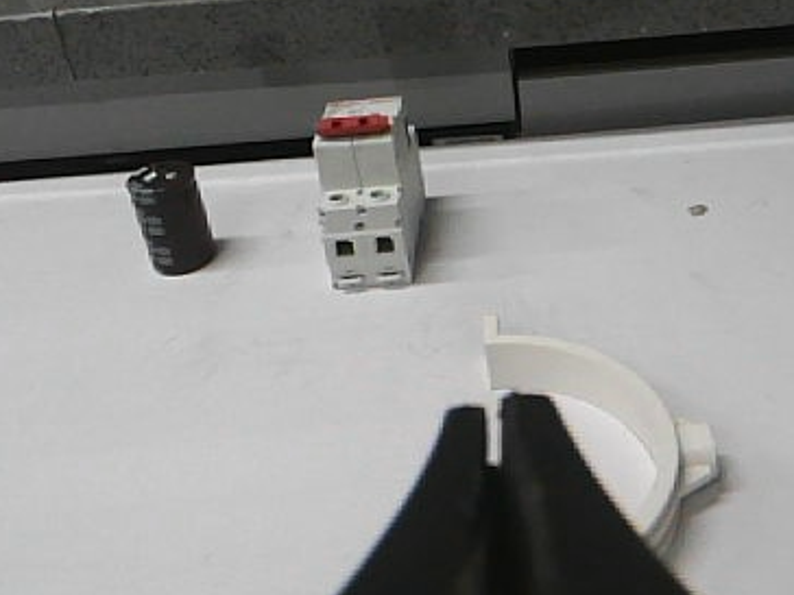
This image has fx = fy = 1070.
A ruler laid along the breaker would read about 3.3 inches.
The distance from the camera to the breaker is 18.0 inches.
